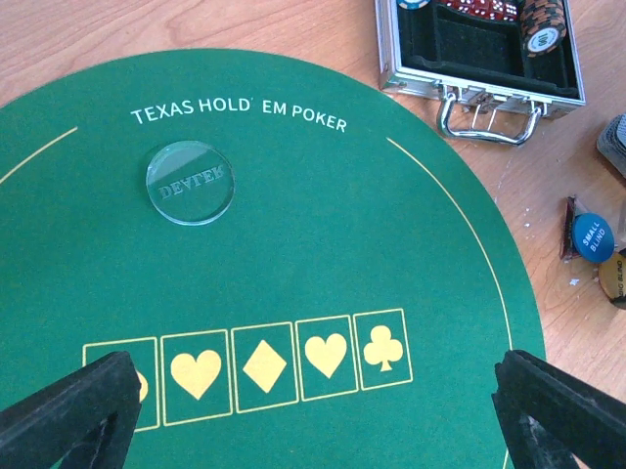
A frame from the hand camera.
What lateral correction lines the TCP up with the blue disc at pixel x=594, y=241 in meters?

0.264 m to the right

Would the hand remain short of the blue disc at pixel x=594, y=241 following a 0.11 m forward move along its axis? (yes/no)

Yes

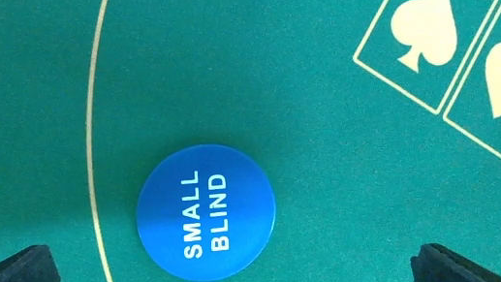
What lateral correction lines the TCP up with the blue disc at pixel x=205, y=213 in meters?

0.009 m to the left

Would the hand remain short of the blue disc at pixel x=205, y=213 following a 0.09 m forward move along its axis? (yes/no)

No

